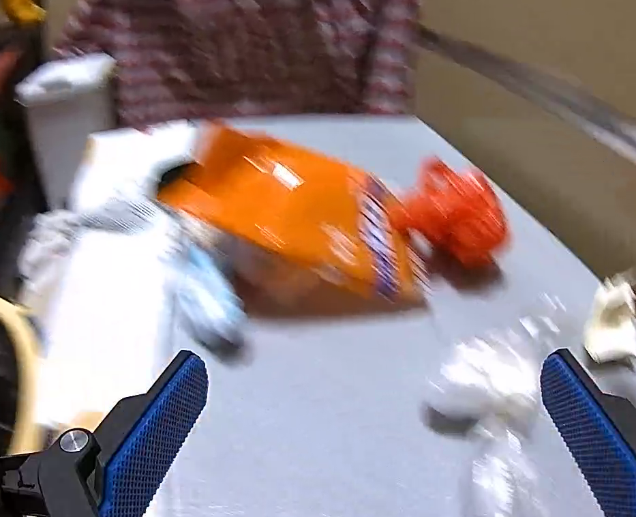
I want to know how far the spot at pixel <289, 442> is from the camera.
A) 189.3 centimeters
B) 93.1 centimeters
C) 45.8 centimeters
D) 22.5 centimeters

D

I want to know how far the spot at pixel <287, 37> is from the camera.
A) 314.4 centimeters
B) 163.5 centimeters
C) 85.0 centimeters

C

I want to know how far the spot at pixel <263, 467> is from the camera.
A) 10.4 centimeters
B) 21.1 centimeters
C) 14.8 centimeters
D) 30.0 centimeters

B

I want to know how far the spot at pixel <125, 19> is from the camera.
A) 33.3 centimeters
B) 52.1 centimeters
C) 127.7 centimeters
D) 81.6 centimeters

D

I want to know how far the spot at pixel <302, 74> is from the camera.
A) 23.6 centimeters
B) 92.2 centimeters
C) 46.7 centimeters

B

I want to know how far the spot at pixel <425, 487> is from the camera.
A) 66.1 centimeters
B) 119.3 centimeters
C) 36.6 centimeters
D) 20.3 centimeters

D

